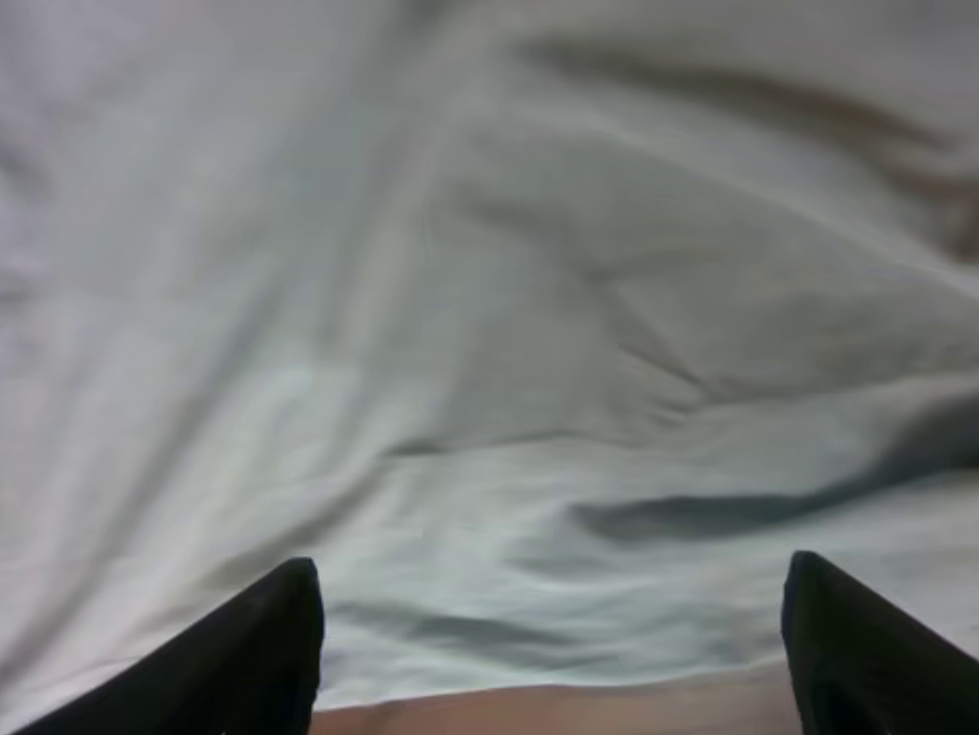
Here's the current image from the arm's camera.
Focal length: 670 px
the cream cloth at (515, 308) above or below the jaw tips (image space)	above
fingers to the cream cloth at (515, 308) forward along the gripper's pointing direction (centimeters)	15
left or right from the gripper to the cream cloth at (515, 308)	left
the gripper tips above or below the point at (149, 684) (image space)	above
